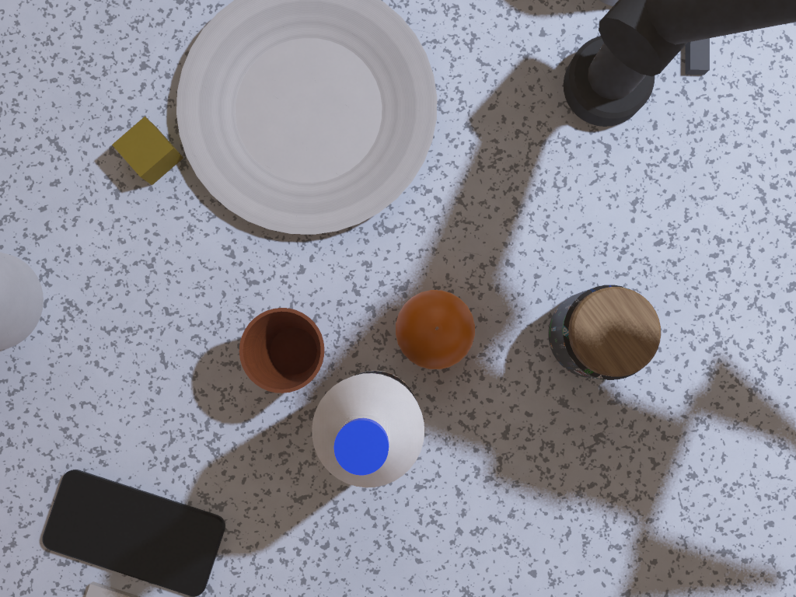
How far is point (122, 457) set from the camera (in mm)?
791

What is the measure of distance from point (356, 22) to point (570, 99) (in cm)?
20.2

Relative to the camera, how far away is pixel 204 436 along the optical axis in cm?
79.2

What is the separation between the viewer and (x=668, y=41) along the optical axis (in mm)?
619

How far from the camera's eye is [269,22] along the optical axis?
806mm

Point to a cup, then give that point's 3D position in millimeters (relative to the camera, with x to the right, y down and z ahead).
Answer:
[281, 350], at (-102, 45, 793)

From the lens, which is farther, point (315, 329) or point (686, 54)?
point (686, 54)

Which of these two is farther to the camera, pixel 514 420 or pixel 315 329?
pixel 514 420

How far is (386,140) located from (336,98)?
5.9 centimetres

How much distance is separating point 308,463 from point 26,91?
1.377 ft

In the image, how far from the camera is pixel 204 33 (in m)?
0.796

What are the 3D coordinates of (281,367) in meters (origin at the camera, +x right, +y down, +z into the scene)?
(-0.102, 0.060, 0.792)

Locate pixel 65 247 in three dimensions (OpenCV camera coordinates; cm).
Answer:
(-29.6, -4.5, 80.3)

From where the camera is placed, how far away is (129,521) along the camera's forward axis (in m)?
0.779

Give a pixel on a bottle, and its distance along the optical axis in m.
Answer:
(366,431), 0.494 m

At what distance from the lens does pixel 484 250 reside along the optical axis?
80.3 cm

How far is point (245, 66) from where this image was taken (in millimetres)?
809

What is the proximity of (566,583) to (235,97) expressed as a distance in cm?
51.8
